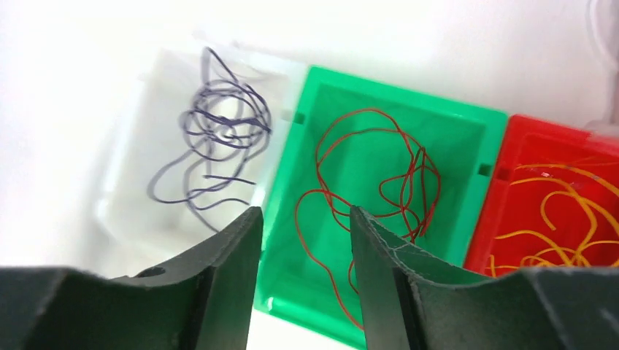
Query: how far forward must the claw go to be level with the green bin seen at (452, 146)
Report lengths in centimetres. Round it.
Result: 7 centimetres.
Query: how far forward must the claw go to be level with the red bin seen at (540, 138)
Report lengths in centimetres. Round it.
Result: 5 centimetres.
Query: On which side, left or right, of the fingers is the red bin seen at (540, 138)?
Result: Right.
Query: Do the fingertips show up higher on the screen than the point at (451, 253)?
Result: Yes.
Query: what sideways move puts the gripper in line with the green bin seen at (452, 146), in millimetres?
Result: Right by 101 millimetres.
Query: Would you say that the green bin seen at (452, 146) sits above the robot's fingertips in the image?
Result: Yes.
